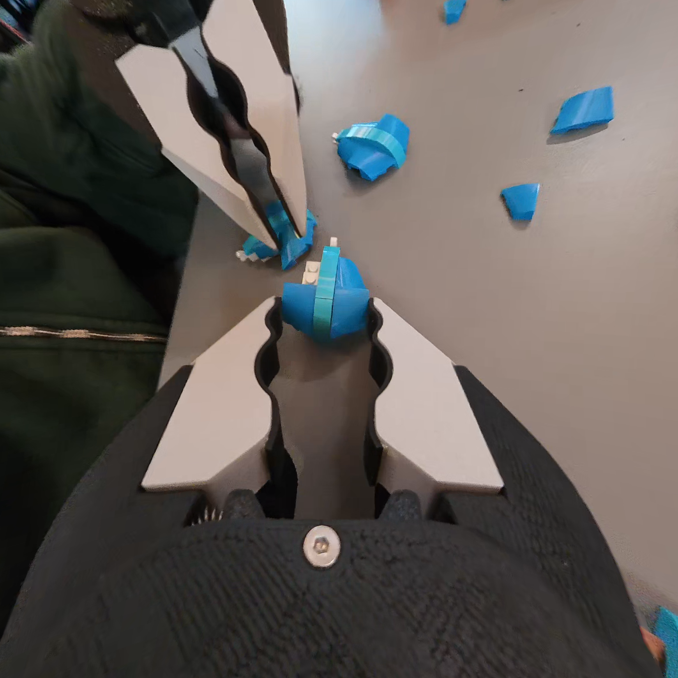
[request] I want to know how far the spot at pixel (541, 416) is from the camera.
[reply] 12.5 cm
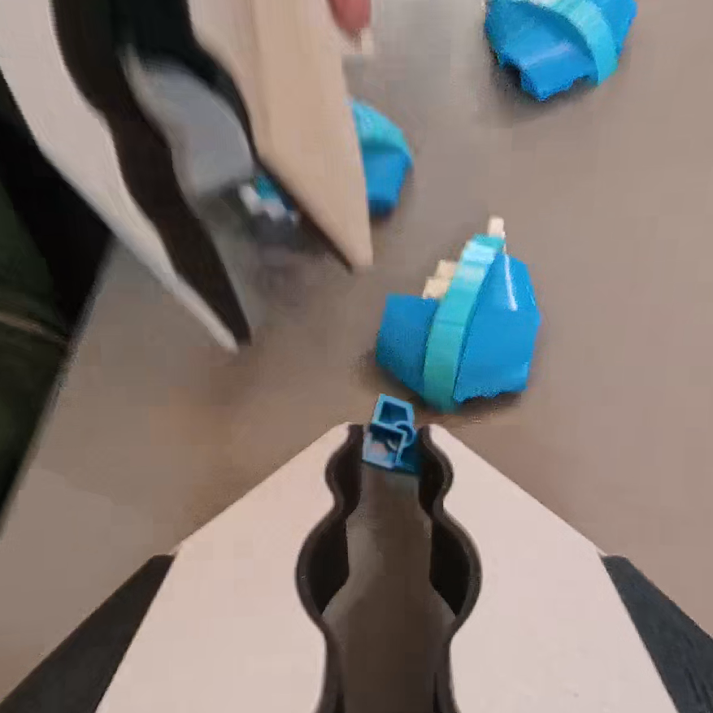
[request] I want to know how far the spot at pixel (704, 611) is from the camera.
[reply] 12.3 cm
